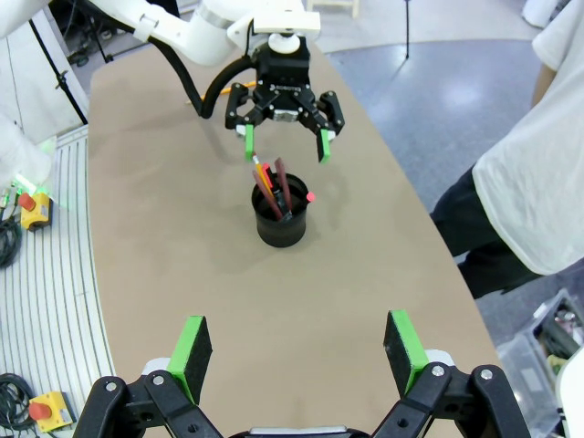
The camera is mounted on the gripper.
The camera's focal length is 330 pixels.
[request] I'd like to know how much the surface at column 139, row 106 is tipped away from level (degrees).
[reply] Approximately 0°
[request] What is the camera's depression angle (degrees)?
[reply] Approximately 64°
